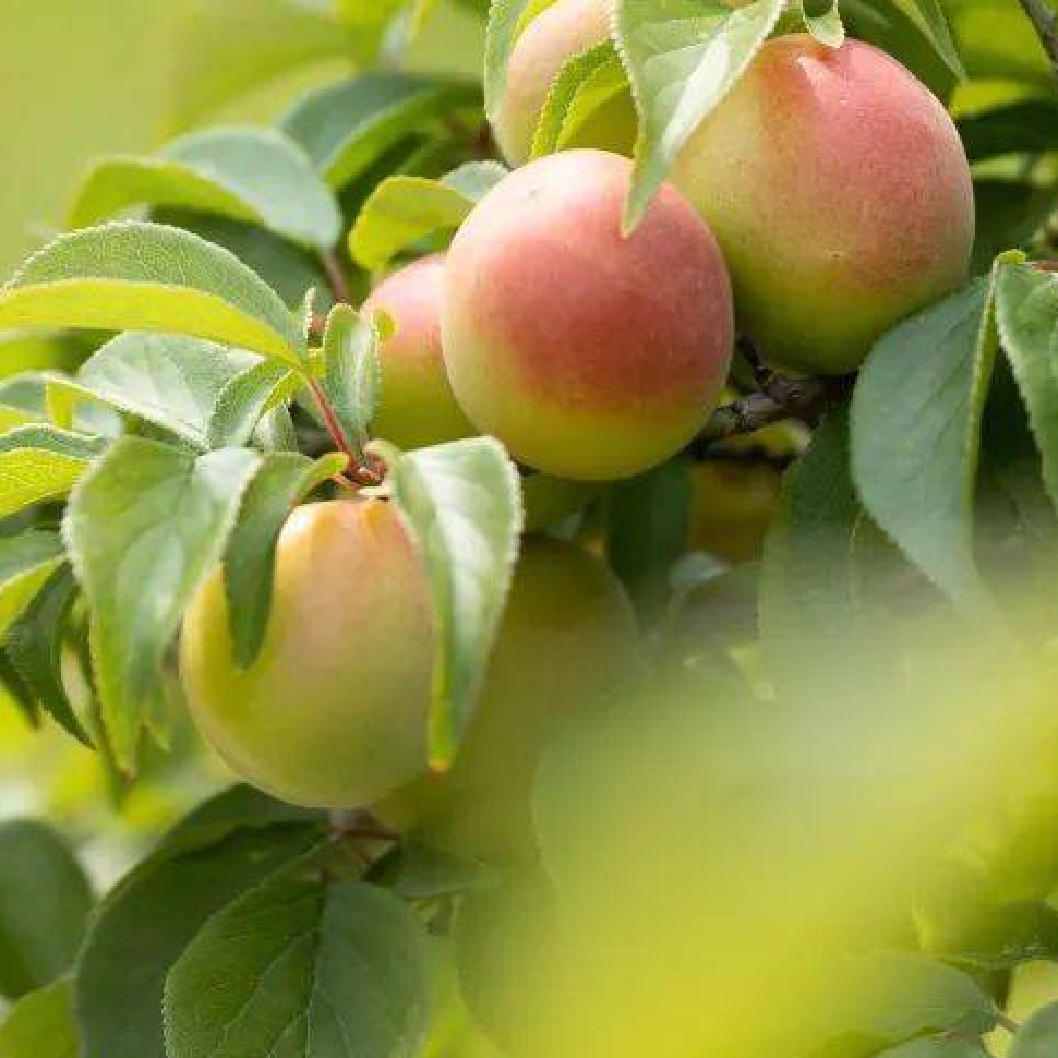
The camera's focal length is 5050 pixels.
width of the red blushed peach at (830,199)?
About 3.5 centimetres
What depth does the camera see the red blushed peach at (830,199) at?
About 64.6 centimetres
